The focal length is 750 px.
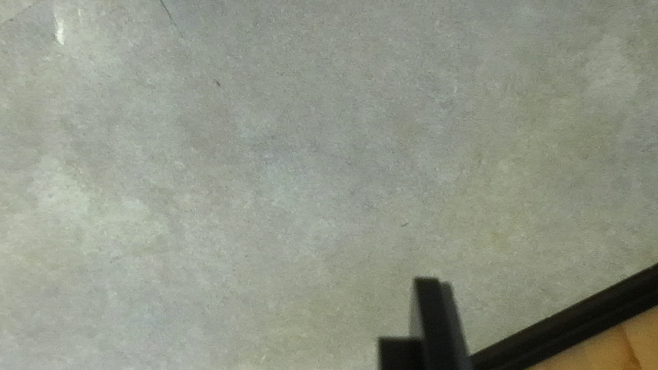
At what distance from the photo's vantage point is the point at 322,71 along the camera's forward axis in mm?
406

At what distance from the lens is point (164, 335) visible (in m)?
0.447

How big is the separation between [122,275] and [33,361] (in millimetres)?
82

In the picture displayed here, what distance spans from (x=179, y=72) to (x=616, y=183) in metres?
0.253

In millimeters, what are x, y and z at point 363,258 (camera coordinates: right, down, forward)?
(21, 44, 439)

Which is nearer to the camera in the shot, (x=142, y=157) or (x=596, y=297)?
(x=142, y=157)

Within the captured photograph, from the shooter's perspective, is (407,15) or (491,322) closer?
(407,15)

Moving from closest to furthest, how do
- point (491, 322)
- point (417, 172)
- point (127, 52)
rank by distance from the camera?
point (127, 52) < point (417, 172) < point (491, 322)

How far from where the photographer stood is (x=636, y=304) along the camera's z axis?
1.464ft

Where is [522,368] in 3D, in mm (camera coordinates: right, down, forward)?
(119, 113, 455)

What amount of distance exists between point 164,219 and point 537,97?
0.219 m

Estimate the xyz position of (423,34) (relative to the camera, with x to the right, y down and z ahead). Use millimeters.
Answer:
(50, -79, 403)

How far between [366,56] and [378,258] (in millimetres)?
116

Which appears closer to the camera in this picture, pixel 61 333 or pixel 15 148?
pixel 15 148

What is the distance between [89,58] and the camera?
398mm

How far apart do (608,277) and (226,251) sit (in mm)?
230

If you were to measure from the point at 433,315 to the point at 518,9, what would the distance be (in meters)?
0.308

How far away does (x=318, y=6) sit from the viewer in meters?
0.396

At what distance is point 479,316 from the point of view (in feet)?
1.487

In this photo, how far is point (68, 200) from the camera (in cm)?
41.9

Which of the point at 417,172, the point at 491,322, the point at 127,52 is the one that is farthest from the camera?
the point at 491,322

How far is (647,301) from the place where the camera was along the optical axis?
17.55 inches

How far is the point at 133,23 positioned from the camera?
0.394 metres
